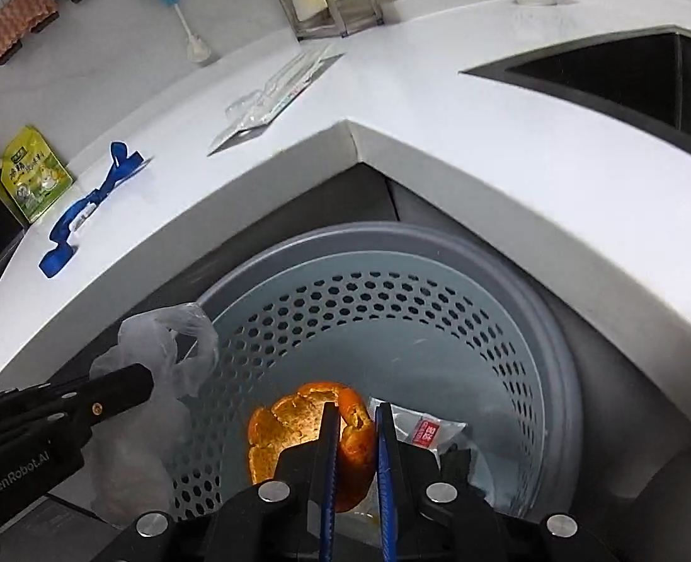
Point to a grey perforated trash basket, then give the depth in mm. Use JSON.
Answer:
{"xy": [542, 332], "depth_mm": 164}

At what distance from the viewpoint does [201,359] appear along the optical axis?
0.210 metres

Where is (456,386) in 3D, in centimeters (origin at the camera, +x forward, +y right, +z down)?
(31.0, 9.4, 8.7)

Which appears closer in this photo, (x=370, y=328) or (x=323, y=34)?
(x=370, y=328)

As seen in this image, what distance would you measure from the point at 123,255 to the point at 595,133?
0.284 m

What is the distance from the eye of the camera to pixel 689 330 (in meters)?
0.078

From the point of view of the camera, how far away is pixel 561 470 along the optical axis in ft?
0.408

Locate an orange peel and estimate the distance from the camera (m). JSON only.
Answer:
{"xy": [289, 424], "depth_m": 0.119}

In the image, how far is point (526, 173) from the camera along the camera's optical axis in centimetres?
14.4

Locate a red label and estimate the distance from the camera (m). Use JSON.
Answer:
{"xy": [426, 431], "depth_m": 0.327}

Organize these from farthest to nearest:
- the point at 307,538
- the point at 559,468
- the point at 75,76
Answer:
the point at 75,76 > the point at 559,468 > the point at 307,538

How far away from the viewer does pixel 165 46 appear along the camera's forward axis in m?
0.605

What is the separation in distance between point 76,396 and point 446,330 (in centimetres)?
24.2

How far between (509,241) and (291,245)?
160mm

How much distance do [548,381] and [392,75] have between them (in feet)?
0.871

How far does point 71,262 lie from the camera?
277 millimetres

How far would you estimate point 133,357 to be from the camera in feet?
0.586

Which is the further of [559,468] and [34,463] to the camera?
[559,468]

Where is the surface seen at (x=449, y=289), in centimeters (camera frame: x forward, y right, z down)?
(24.9, 6.8, 0.5)

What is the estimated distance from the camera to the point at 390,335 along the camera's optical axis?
12.59 inches
